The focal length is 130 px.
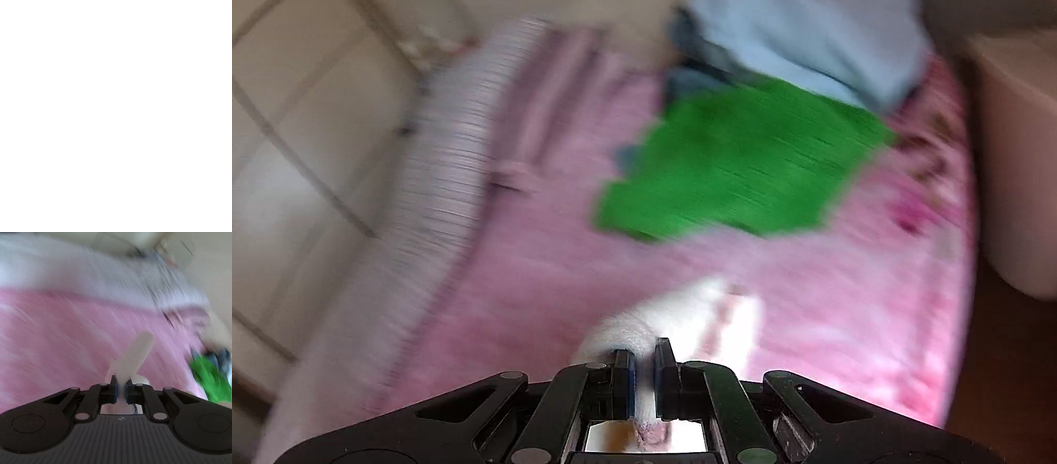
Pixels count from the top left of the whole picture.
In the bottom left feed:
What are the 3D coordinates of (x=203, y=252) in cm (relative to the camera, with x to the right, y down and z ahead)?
(102.6, -115.0, 103.9)

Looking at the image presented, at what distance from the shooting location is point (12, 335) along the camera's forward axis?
11.41 inches

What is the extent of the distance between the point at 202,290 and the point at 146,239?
1132mm

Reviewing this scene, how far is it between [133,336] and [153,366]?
0.145 m

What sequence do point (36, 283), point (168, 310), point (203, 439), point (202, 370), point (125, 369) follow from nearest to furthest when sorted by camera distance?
point (203, 439) < point (125, 369) < point (36, 283) < point (202, 370) < point (168, 310)

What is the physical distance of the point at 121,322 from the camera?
56.9 centimetres

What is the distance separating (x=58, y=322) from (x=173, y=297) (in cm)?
66.8

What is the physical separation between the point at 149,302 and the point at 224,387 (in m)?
0.668

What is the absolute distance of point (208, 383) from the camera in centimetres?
56.7

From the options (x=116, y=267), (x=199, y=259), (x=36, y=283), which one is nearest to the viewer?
(x=36, y=283)

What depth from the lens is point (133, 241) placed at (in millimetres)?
1470

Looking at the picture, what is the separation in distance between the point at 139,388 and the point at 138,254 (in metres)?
1.770

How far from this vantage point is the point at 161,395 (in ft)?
0.286

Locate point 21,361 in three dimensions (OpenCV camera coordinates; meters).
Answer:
(-0.233, 0.034, 0.271)

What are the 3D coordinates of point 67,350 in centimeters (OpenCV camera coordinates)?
(-13.5, 0.7, 36.2)

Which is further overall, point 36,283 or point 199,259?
point 199,259

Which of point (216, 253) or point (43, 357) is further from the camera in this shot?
point (216, 253)

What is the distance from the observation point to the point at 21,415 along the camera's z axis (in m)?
0.053

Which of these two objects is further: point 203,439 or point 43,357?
point 43,357

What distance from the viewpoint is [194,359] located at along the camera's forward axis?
0.645 m

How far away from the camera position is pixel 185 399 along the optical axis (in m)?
0.077

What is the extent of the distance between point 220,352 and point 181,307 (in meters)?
0.428

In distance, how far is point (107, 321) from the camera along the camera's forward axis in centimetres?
52.3
